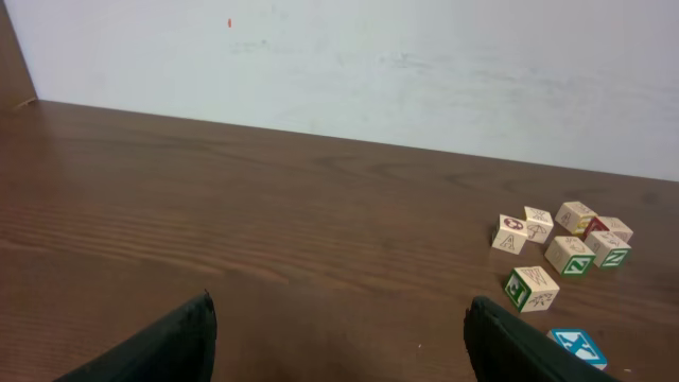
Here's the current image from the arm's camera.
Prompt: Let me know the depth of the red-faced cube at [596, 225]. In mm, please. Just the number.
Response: 415

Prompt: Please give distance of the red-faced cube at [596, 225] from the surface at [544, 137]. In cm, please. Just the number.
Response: 22.7

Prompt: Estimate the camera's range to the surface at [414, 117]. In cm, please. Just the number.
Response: 58.9

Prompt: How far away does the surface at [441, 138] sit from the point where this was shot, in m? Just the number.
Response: 0.605

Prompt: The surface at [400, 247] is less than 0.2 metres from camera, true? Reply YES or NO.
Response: NO

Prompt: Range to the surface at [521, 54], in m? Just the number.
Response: 0.527

